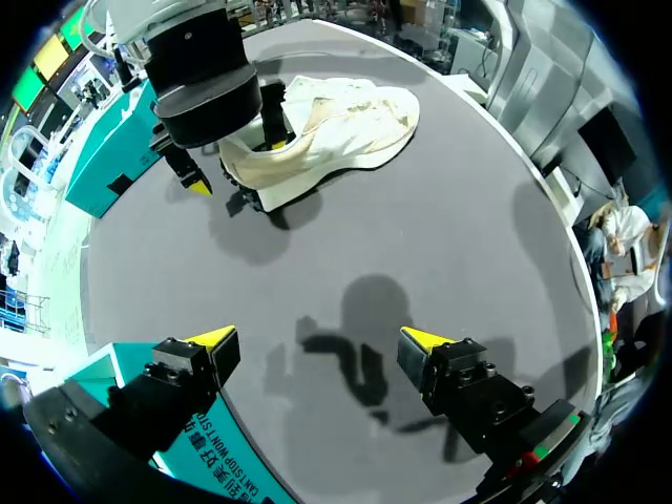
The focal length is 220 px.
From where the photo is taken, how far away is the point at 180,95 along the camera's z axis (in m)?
0.103

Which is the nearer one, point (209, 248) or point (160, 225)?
point (209, 248)

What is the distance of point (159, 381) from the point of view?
5.1 centimetres

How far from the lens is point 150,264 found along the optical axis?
28.8cm

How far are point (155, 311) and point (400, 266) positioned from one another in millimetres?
364

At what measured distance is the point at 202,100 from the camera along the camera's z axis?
0.098 meters

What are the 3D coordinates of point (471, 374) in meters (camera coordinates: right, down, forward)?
(0.054, 0.046, 0.060)

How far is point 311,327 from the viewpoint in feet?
0.786

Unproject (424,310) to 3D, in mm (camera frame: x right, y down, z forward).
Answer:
(111, 69, 231)

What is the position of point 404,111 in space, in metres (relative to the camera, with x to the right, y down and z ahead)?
(0.118, -0.212, 0.278)

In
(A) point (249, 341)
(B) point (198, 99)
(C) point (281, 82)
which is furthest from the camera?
(A) point (249, 341)

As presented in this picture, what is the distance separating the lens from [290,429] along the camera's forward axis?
203 millimetres

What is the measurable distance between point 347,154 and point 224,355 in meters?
0.259

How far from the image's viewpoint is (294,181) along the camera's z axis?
0.263 m

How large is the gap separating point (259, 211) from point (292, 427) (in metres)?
0.285

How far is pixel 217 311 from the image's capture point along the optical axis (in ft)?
0.836

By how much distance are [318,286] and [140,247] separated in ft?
1.119

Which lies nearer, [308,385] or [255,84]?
[255,84]

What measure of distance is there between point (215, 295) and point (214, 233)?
3.46 inches

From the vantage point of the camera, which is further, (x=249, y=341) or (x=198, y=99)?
(x=249, y=341)

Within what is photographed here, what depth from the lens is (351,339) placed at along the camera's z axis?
0.758 ft

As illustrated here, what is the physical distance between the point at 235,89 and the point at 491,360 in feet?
1.216

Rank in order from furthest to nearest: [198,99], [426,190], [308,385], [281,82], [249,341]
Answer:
[426,190] > [249,341] > [308,385] > [281,82] > [198,99]
